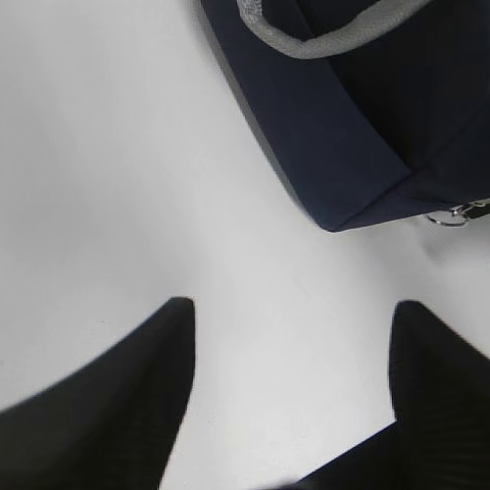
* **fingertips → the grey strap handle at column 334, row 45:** 18.1 cm.
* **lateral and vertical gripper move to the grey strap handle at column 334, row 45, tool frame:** Right by 1.9 cm, then up by 6.8 cm.
